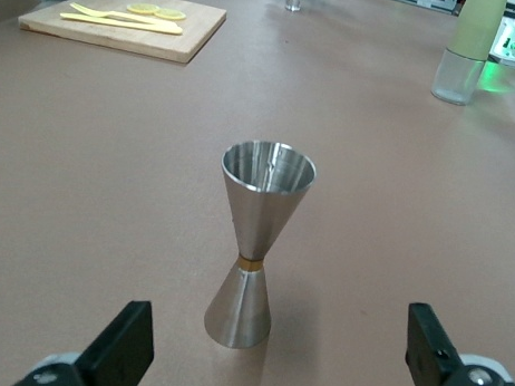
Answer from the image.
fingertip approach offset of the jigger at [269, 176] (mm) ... 69
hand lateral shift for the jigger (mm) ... left 11
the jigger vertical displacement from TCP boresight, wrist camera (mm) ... up 41
